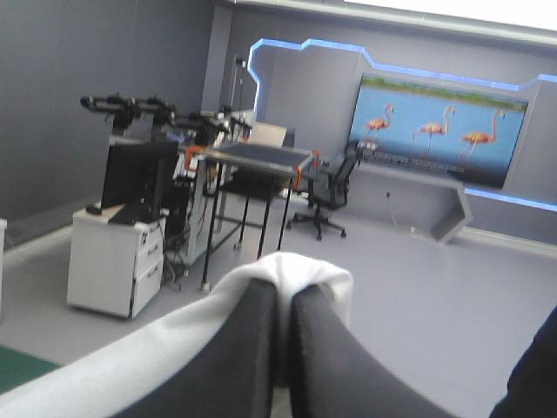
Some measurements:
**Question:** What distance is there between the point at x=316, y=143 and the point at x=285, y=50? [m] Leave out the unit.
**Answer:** 0.84

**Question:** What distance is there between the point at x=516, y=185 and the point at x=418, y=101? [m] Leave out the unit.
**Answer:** 1.03

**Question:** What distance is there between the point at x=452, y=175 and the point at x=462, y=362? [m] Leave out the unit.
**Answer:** 1.69

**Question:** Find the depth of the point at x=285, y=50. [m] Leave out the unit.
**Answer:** 3.73

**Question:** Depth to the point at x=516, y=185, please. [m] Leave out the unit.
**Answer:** 3.47

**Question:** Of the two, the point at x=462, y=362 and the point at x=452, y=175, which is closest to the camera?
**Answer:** point at x=462, y=362

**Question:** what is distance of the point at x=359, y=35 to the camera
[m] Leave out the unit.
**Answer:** 3.52

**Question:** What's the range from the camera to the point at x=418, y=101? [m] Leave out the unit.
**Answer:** 3.50

